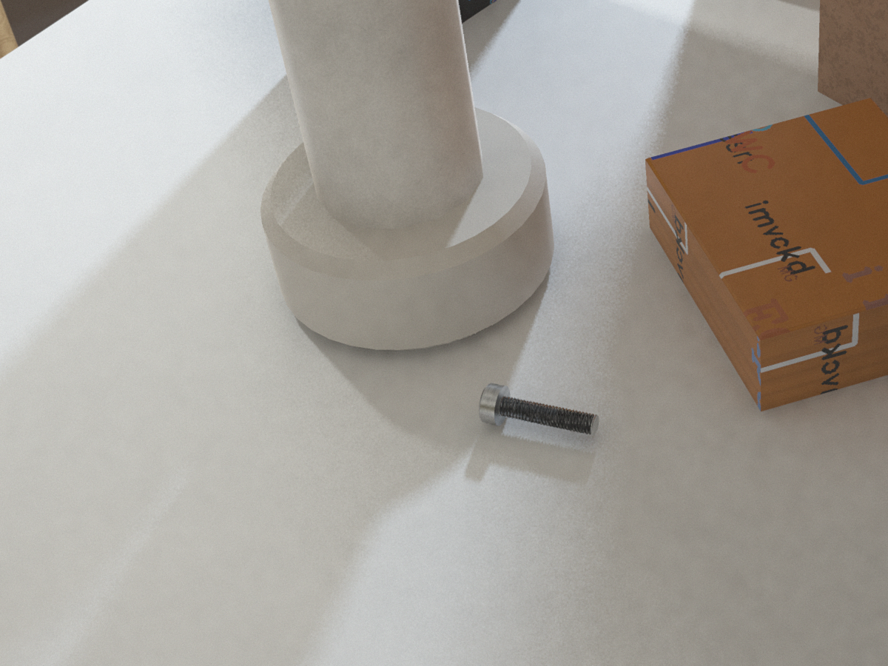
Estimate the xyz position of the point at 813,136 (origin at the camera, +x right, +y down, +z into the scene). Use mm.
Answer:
(111, -59, 458)

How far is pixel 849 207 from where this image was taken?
431mm

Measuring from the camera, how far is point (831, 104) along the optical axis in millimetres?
517

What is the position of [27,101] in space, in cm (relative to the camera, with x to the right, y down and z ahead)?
(-16.3, -9.1, 59.5)

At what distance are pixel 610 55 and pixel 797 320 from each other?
190 mm

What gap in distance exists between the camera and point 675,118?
52.4 cm

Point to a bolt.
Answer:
[527,411]

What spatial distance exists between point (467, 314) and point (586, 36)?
0.171 metres

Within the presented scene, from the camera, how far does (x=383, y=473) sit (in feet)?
1.376

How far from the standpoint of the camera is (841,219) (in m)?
0.428

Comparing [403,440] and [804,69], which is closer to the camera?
[403,440]

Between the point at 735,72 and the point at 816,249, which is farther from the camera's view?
the point at 735,72

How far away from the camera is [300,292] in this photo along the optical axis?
0.453 m

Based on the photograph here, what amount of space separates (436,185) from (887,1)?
0.515 ft

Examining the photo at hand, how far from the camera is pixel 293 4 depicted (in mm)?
401

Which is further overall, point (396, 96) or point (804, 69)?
point (804, 69)

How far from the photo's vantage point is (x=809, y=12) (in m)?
0.561

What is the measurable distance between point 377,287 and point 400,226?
0.021m
